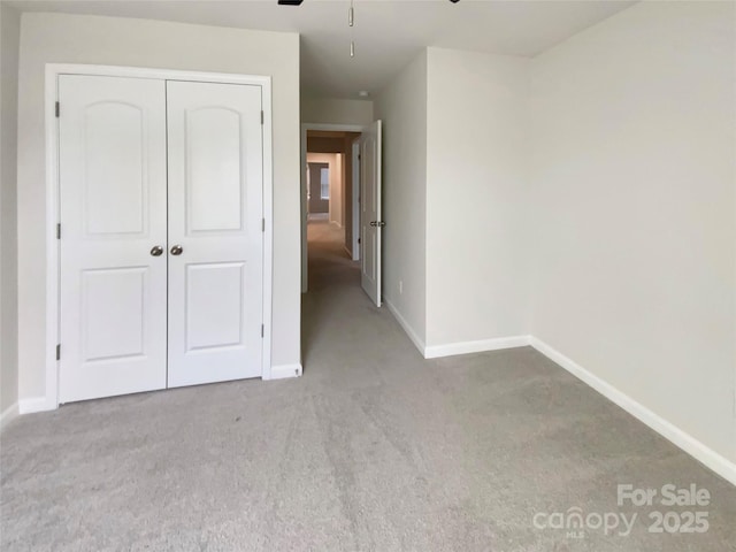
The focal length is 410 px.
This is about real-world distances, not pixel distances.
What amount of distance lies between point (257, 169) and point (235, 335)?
118 centimetres

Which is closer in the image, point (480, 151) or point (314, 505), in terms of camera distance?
point (314, 505)

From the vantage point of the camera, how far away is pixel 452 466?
2.03 metres

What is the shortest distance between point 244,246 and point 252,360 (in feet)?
2.72

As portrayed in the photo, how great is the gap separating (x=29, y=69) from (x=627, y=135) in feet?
11.9

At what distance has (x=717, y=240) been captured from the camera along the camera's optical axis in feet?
6.61

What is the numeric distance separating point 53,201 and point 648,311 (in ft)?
12.0

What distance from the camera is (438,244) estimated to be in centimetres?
335

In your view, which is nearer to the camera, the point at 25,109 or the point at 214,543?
the point at 214,543

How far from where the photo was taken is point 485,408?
2.60 m

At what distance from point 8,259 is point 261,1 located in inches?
82.8

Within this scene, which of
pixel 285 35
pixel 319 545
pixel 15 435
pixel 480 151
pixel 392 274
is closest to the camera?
pixel 319 545

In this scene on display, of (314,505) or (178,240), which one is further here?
(178,240)

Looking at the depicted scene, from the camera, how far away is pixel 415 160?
350cm

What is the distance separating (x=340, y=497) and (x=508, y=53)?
336cm

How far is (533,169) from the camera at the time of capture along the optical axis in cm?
346

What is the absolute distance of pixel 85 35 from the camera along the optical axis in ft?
8.20

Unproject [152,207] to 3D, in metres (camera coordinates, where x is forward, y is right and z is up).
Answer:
(2.68, -1.41, 0.45)

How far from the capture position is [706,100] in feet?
6.67

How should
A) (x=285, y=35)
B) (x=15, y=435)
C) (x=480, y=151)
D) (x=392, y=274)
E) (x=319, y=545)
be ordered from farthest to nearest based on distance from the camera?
(x=392, y=274)
(x=480, y=151)
(x=285, y=35)
(x=15, y=435)
(x=319, y=545)

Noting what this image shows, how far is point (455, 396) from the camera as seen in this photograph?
2770mm

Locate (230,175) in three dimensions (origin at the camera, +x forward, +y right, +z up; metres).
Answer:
(2.79, -0.94, 0.69)

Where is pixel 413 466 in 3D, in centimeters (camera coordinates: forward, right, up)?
(203, 23, -94)
